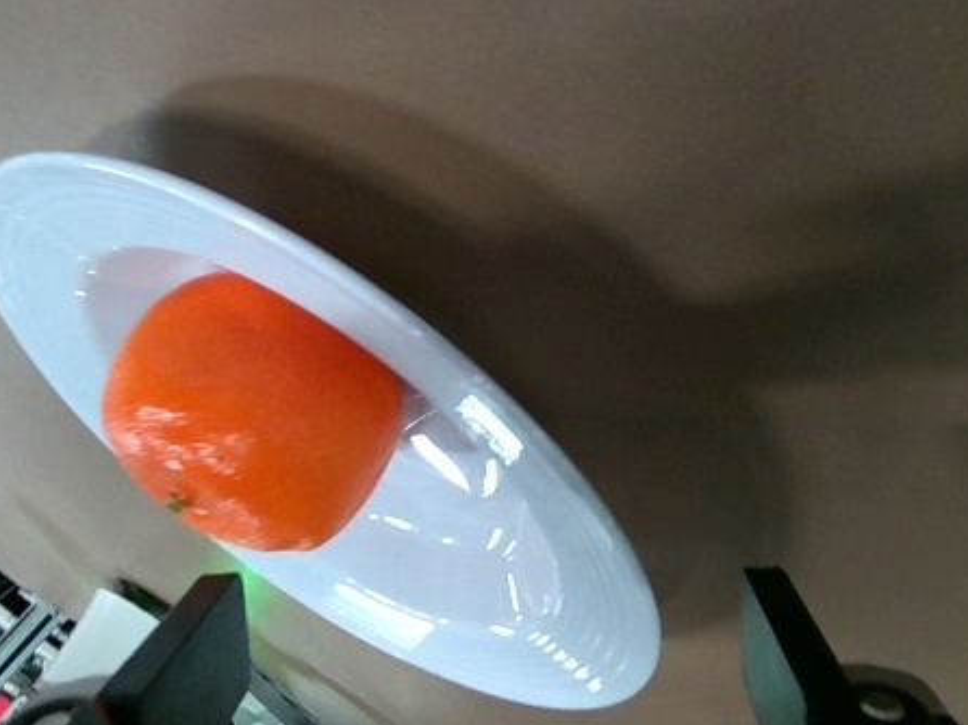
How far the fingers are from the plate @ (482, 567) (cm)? 10.5 centimetres
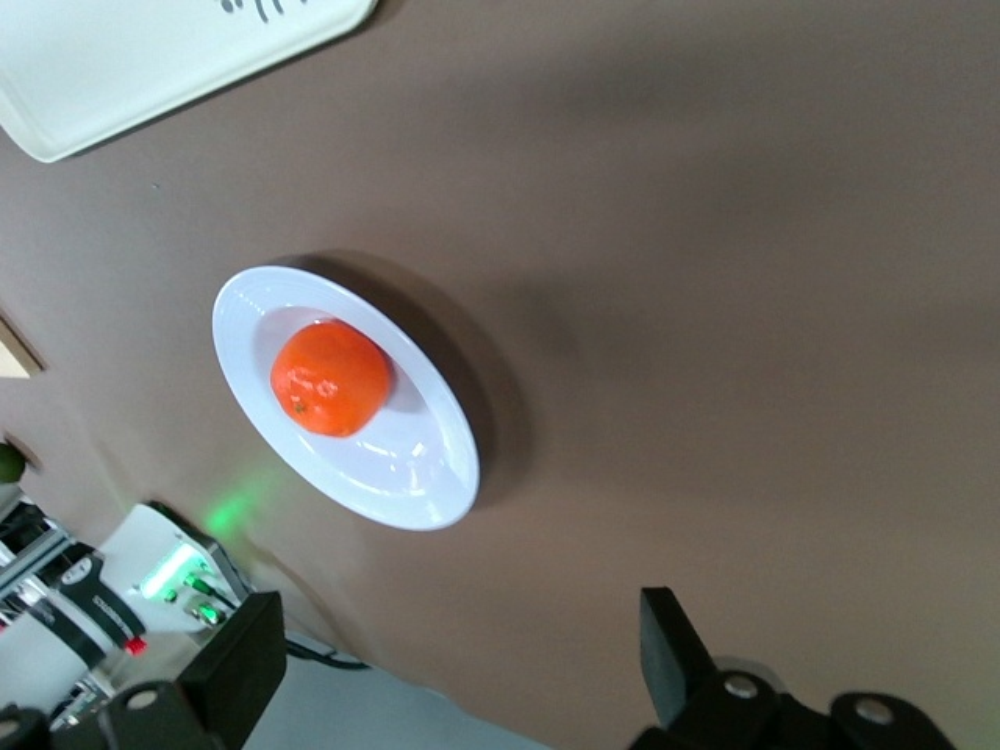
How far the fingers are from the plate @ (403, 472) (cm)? 29.1 centimetres
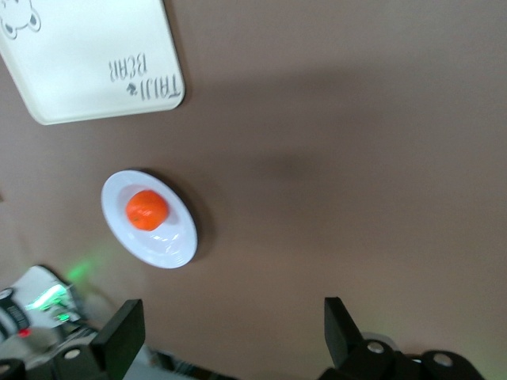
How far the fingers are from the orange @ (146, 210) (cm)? 42.3 centimetres
